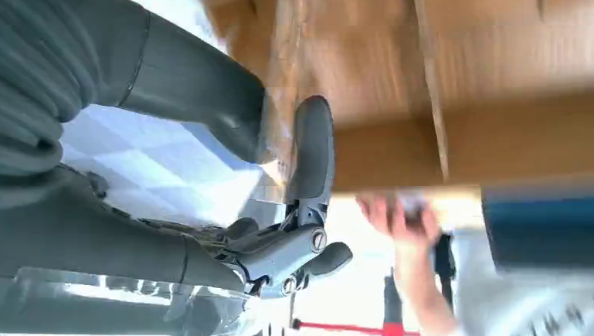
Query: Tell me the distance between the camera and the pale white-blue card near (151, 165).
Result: 2290 mm.
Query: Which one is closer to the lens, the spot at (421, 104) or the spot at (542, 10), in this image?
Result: The spot at (542, 10).
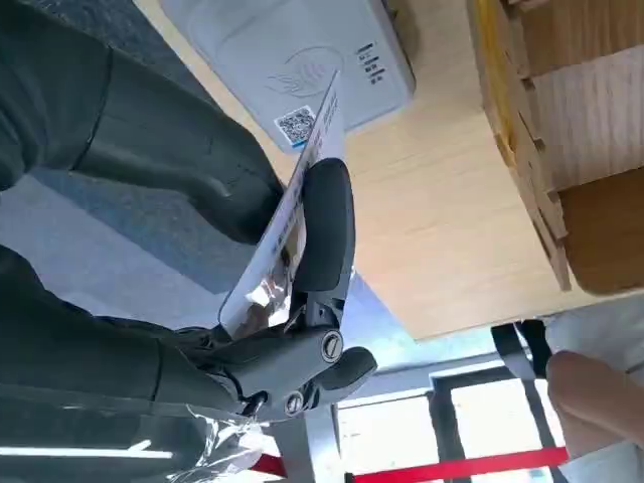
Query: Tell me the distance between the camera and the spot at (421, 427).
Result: 3333 mm.
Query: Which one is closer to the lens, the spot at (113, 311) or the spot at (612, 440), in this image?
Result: The spot at (612, 440).
